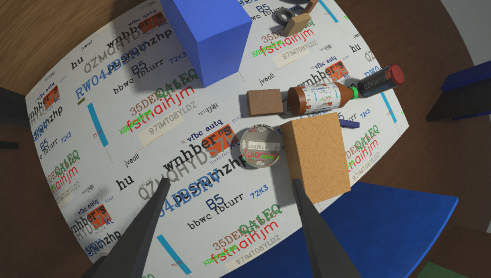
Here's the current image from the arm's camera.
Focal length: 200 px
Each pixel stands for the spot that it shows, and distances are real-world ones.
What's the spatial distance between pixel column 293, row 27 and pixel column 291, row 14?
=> 2.9 inches
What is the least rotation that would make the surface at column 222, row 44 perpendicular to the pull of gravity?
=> 90 degrees
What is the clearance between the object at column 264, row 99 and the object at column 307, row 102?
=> 0.8 inches
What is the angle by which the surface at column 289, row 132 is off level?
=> 90 degrees
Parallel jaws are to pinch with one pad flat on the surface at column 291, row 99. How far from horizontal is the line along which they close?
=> 0 degrees
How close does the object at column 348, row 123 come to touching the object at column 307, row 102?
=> 0.9 inches
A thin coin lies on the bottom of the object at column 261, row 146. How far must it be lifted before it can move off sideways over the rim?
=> 1.0 inches
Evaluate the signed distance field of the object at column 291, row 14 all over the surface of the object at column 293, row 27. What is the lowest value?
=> 0.4 inches
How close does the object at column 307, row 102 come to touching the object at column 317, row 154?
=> 0.4 inches
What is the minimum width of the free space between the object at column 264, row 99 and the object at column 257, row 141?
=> 0.8 inches
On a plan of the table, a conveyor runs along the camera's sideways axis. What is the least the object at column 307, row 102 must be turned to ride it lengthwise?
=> 12 degrees
